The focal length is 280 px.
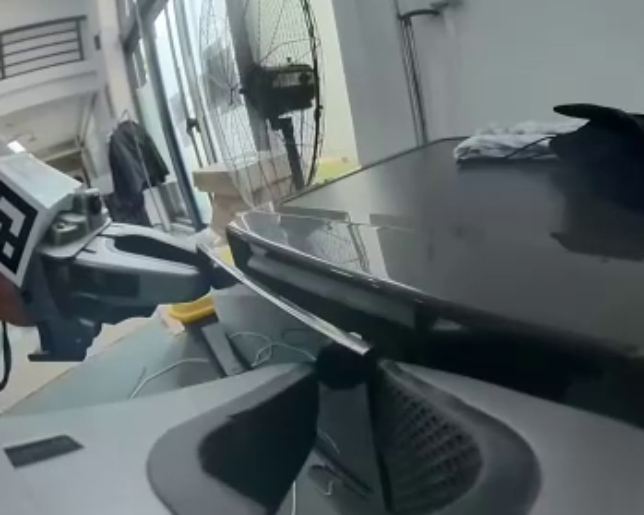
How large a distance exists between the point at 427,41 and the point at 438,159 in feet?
1.979

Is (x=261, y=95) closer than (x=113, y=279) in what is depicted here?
No

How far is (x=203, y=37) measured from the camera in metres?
1.739

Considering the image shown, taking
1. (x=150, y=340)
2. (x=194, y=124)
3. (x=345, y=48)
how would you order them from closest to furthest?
(x=345, y=48) < (x=150, y=340) < (x=194, y=124)

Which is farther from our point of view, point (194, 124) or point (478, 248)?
point (194, 124)

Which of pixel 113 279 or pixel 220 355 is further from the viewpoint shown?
pixel 220 355

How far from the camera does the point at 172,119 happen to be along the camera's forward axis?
2.594 metres

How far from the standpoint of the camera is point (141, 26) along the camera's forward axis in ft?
7.091

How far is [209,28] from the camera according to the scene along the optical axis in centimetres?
165.5

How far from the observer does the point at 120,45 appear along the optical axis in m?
2.630

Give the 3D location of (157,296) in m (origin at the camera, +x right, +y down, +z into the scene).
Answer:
(-0.119, 0.030, 0.190)

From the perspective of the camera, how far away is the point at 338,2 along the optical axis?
2.293ft

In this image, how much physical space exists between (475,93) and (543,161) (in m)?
0.567

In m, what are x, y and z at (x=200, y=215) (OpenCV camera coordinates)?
(-1.441, -0.477, 3.142)

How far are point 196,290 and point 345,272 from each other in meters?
0.134

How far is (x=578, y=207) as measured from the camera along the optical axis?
0.121m

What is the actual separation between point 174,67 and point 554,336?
10.203 feet

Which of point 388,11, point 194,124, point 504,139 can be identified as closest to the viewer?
point 504,139

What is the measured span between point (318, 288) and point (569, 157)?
24.1 centimetres

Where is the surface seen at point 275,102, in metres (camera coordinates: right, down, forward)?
(-0.142, -0.452, 0.740)

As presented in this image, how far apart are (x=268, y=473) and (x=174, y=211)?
4101mm

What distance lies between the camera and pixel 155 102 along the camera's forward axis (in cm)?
261.1

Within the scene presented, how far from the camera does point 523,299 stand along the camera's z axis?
96 millimetres
